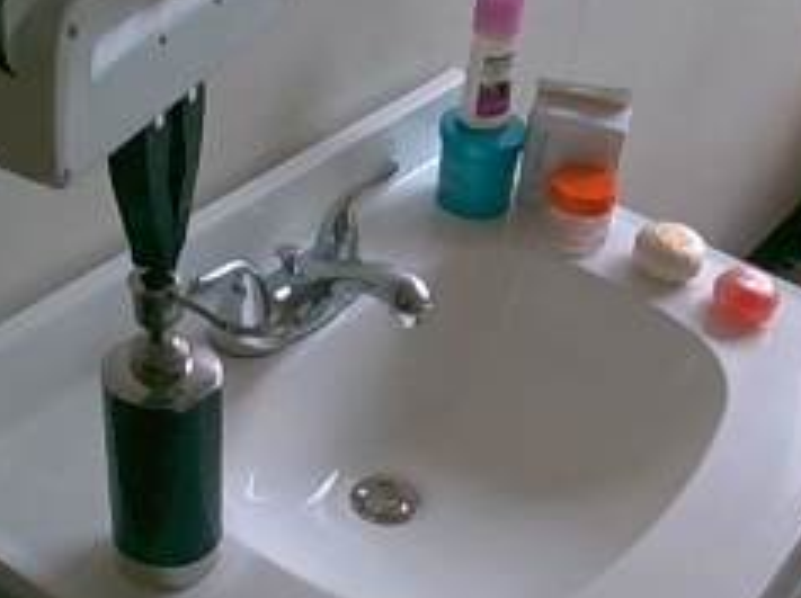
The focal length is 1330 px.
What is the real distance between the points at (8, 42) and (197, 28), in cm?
11.1
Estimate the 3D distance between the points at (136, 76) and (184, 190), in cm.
9.5
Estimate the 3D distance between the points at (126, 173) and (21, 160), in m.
0.098
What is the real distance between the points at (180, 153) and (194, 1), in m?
0.075
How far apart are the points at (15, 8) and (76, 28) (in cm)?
2.2
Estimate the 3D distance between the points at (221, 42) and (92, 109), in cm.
9.8
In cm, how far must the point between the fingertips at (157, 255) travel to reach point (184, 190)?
4.0
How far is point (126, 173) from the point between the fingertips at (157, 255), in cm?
5.6
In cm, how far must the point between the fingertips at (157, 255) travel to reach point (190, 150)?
5.9
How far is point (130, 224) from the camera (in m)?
0.635
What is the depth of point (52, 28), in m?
0.481
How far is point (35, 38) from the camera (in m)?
0.483
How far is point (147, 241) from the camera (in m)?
0.639
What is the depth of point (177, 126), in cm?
60.3
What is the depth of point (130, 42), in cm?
53.2
